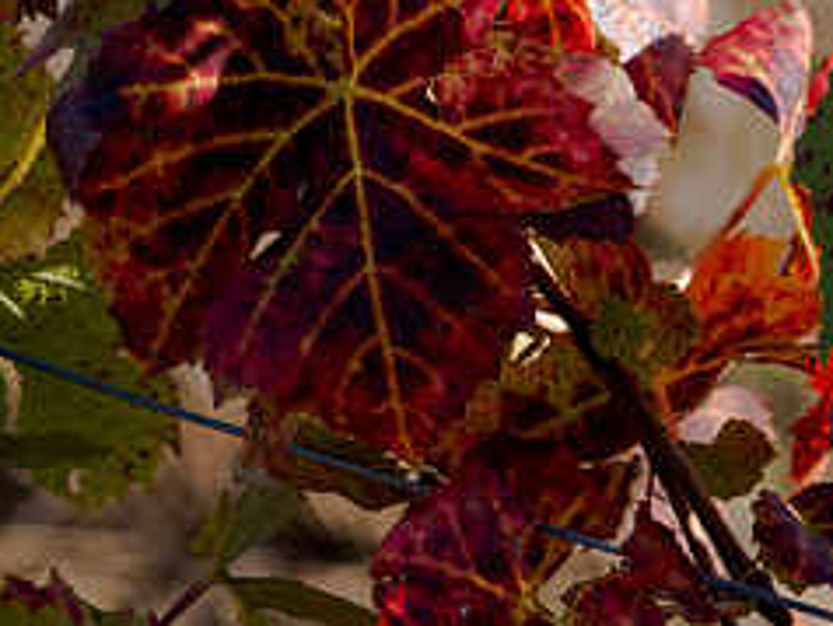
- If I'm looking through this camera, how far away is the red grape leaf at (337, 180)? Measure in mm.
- About 536 mm.
